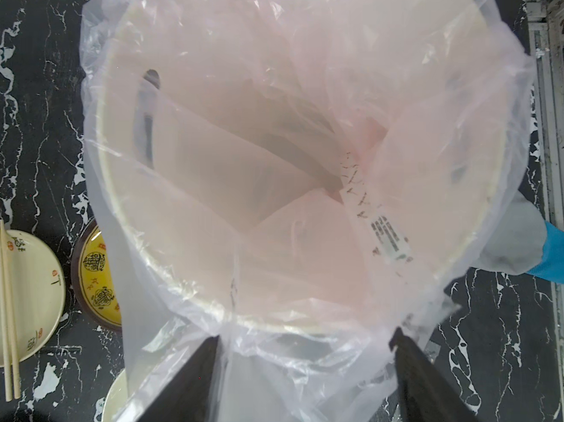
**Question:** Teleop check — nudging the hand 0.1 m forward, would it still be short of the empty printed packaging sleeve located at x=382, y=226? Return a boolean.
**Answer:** False

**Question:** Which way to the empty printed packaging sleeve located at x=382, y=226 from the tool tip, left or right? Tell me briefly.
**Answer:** Easy: right.

